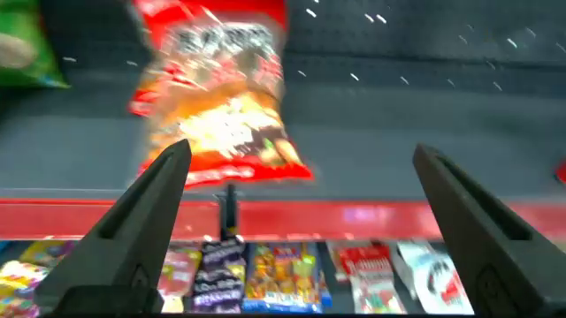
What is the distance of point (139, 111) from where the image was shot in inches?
15.48

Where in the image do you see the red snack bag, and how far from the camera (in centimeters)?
(221, 105), 29.8 centimeters

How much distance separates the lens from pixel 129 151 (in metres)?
0.349

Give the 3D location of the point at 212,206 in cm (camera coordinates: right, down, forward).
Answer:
(-7.0, 4.2, 29.0)

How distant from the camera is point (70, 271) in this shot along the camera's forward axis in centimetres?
6.7

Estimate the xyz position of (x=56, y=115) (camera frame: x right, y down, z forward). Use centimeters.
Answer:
(-30.1, -6.6, 38.0)

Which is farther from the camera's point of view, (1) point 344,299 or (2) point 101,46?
(1) point 344,299

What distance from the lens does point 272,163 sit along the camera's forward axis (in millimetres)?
304

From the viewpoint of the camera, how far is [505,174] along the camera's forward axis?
0.390 meters

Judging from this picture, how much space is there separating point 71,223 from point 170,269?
35.9cm

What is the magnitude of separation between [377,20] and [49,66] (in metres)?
0.505

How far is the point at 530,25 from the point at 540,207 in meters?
0.337

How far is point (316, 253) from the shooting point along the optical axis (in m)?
0.687

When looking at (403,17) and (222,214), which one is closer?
(222,214)

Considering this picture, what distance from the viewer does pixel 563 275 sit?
2.65 inches

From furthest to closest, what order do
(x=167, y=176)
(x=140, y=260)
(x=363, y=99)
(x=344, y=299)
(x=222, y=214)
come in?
(x=344, y=299) > (x=363, y=99) > (x=222, y=214) > (x=167, y=176) > (x=140, y=260)

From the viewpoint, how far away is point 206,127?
290mm

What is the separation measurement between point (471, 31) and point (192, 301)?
74.6cm
